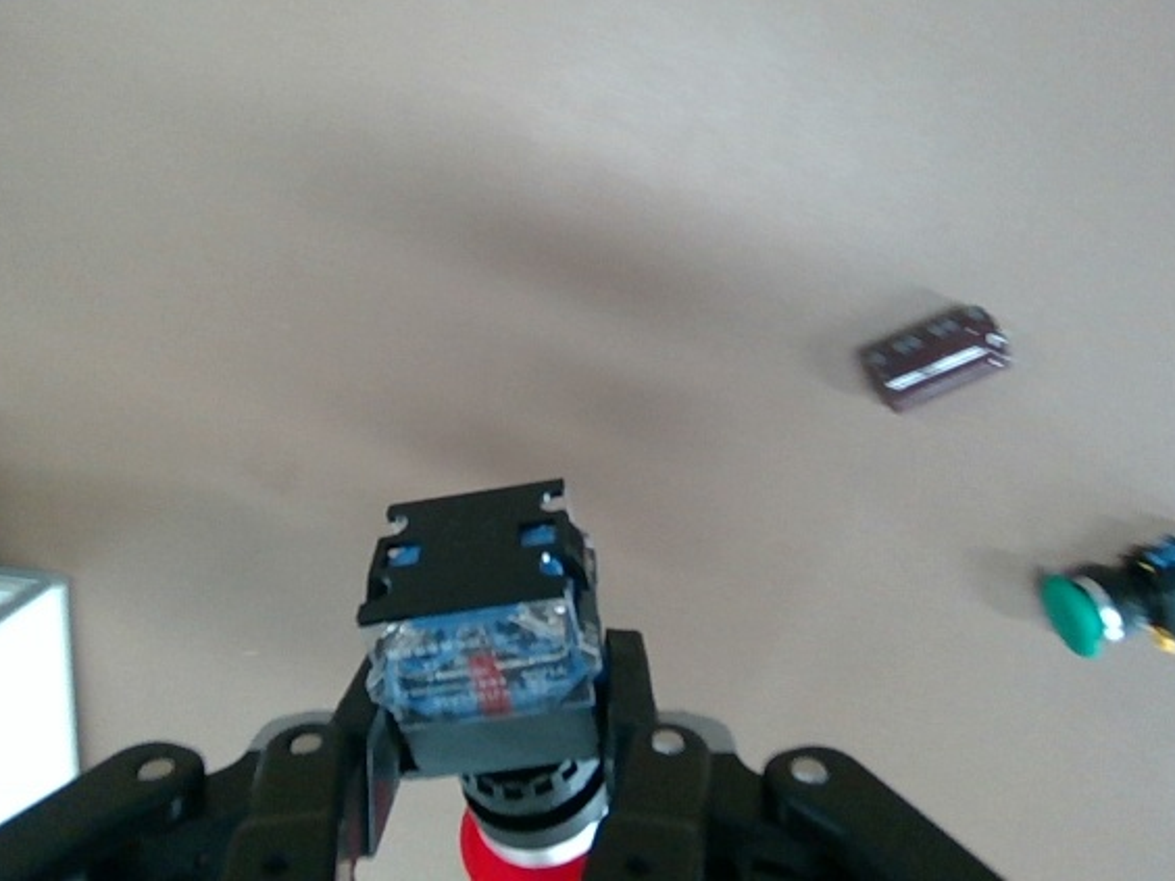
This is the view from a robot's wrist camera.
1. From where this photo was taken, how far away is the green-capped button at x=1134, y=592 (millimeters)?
363 mm
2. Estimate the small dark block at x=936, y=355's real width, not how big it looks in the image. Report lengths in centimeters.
3.3 cm
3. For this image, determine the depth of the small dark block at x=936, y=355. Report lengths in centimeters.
33.9 cm
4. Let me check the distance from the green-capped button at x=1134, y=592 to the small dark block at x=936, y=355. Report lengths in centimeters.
15.0 cm
